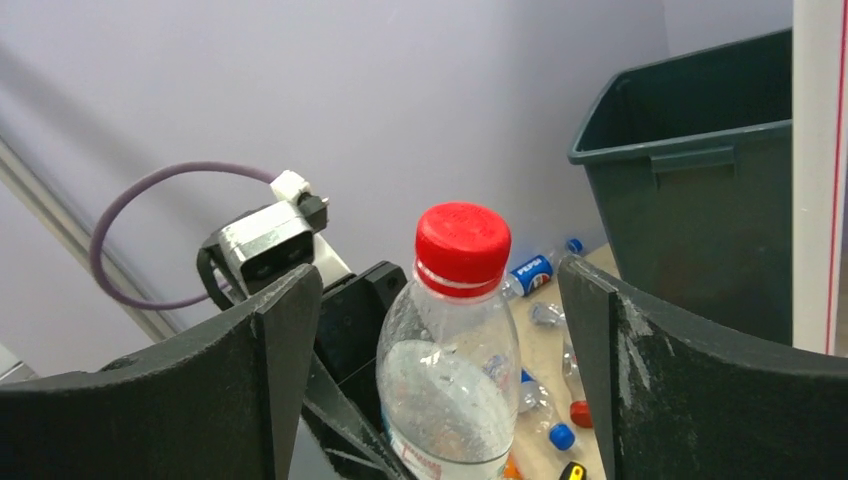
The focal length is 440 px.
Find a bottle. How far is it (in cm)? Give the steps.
Pixel: (449, 362)
Endpoints: (379, 341), (517, 341)
Apparent size = 517 - 379 = 138 px
Real size ~ 5.6 cm
Distance from the camera = focal length * real size / apparent size = 440 * 5.6 / 138 = 17.9 cm
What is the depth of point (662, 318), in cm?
8.9
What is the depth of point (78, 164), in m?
0.581
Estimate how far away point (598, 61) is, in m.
0.822
